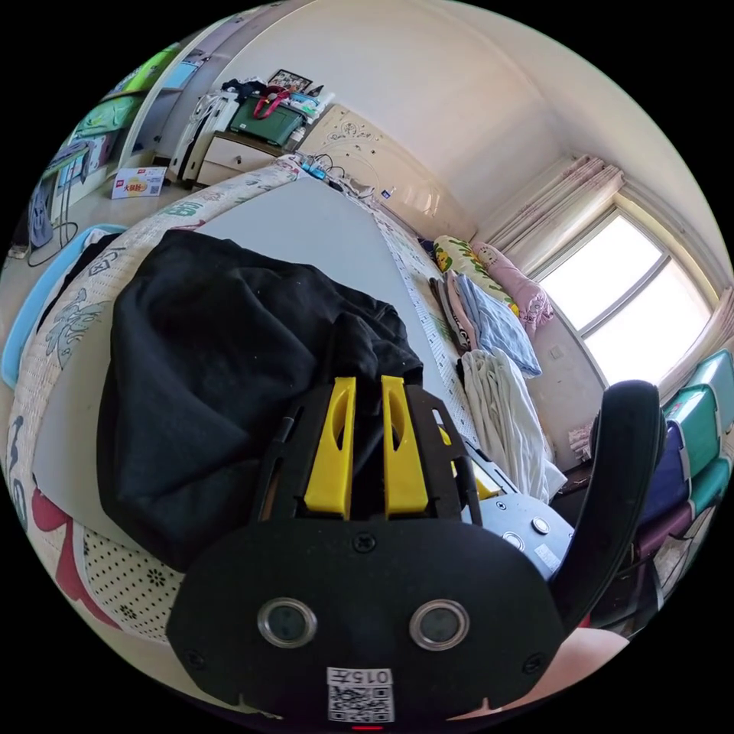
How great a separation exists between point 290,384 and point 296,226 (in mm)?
454

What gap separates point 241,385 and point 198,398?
0.102ft

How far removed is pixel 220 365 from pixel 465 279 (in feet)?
3.012

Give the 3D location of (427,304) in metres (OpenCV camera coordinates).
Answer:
(0.199, -0.243, 0.713)

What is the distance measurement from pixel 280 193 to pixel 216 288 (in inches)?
25.50

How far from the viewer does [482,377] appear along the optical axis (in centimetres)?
51.7

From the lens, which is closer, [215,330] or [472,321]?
[215,330]

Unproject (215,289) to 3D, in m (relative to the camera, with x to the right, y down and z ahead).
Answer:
(-0.128, -0.070, 0.141)

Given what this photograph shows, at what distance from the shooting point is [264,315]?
151mm

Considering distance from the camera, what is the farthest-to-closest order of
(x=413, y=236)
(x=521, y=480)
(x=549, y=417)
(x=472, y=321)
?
(x=413, y=236), (x=549, y=417), (x=472, y=321), (x=521, y=480)

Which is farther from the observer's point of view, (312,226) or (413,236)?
(413,236)

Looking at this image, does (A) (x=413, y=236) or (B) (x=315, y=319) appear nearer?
(B) (x=315, y=319)

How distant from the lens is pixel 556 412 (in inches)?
52.83

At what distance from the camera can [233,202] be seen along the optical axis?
13.80 inches

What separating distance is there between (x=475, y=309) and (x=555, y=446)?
4.833 feet

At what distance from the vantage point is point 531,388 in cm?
155.6

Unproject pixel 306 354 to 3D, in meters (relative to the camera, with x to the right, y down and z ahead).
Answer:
(-0.053, -0.017, 0.175)

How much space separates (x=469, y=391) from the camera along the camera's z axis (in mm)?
509

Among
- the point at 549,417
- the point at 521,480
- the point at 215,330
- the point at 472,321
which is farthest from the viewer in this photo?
the point at 549,417

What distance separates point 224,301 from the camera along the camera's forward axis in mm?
140

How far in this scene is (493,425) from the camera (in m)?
0.453

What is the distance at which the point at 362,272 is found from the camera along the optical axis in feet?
1.572

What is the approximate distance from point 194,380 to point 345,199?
145.3 centimetres
